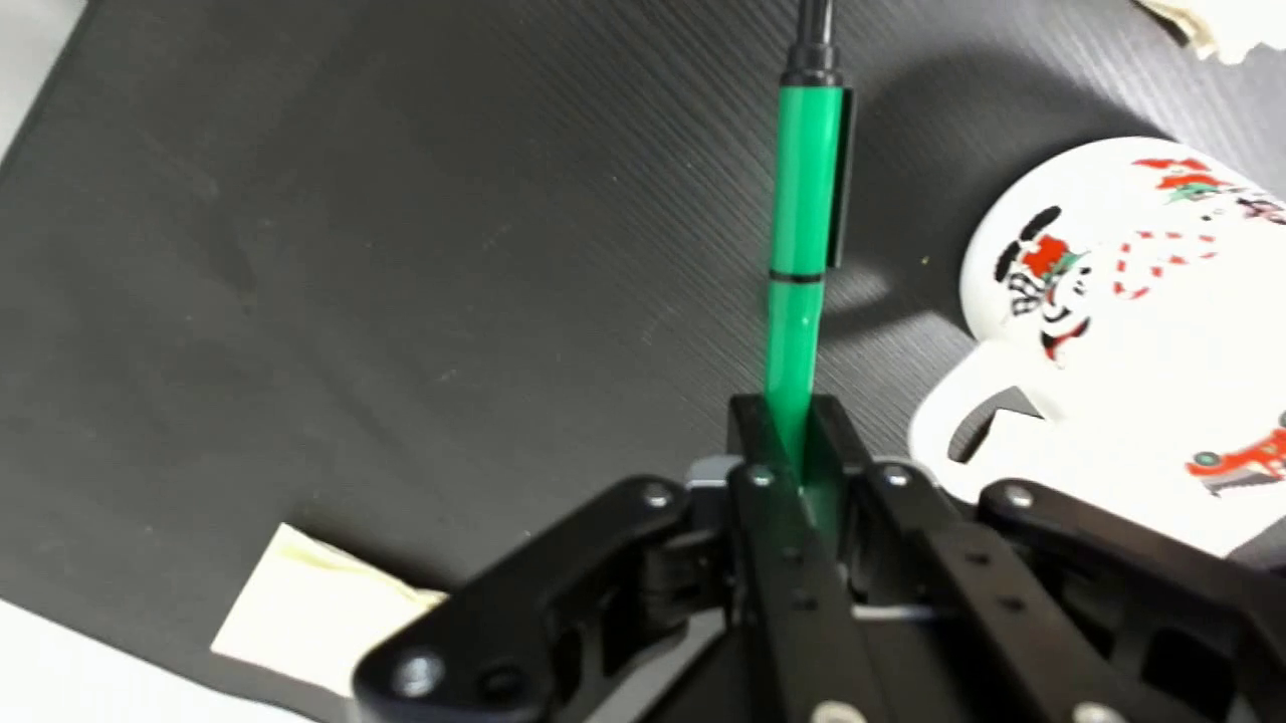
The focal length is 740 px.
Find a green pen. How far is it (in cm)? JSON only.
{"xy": [810, 124], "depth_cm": 13.5}
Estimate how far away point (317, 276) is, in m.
0.285
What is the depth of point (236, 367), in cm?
30.9
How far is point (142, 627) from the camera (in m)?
0.420
